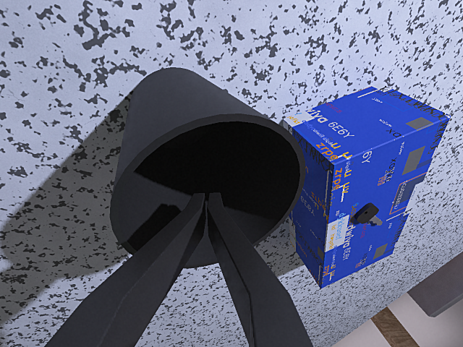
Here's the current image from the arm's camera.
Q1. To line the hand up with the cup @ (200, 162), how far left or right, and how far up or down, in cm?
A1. Left by 0.9 centimetres and up by 0.8 centimetres

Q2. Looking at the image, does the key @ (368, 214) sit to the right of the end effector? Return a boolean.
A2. True

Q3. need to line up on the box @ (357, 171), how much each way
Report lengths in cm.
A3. Right by 10.4 centimetres and up by 0.2 centimetres

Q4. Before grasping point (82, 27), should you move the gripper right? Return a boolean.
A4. False

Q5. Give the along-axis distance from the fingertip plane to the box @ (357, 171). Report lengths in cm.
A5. 5.3 centimetres

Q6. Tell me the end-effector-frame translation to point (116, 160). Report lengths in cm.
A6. Left by 7.2 centimetres, up by 0.8 centimetres and forward by 6.4 centimetres

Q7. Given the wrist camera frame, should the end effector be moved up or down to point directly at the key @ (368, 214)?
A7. Down

